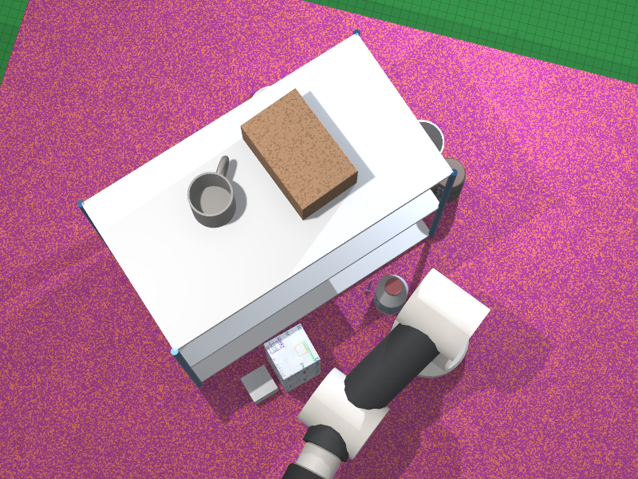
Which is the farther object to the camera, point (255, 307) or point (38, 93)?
point (38, 93)

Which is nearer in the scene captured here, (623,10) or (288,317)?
(288,317)

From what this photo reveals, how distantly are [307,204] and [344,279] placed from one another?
506mm

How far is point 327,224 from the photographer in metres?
2.11

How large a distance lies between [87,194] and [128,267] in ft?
1.70

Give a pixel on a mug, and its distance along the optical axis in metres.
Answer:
[212, 196], 2.118 metres

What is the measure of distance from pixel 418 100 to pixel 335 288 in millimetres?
395

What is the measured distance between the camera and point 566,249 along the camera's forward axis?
2.56 metres

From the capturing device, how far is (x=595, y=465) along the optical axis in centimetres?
247.4

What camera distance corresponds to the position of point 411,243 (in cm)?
254.8

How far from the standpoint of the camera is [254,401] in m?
2.47

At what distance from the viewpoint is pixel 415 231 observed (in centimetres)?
255.3

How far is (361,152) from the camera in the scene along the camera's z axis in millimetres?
2138

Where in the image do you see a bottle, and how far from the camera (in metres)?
(391, 294), 2.404 metres

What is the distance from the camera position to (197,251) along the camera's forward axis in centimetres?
210.4

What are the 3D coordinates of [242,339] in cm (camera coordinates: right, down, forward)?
(-13.8, 18.1, 251.0)

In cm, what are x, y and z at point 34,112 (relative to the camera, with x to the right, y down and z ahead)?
(-53.5, -23.9, 261.4)

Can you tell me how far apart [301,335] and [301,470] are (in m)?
0.22

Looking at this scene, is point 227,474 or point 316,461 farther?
point 227,474
